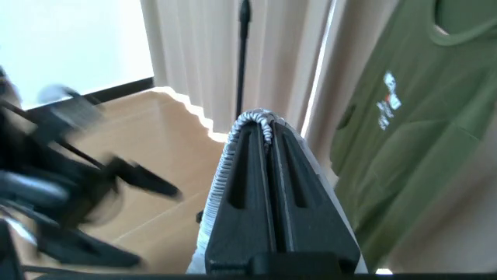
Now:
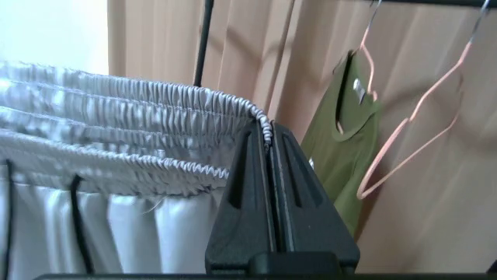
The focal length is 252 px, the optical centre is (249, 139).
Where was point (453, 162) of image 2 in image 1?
out of view
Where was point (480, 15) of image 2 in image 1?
out of view
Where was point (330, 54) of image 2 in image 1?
out of view
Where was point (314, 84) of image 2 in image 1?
out of view
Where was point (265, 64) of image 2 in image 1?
out of view
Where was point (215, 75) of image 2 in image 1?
out of view
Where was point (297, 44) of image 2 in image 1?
out of view
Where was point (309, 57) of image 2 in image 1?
out of view
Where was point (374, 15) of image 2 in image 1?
out of view
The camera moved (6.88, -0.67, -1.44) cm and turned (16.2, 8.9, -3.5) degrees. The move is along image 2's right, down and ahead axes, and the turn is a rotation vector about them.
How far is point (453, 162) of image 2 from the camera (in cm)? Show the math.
In image 1: out of view, so can't triangulate
Depth: about 48.2 cm
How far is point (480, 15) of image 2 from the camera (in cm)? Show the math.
In image 1: out of view, so can't triangulate
Depth: about 41.2 cm
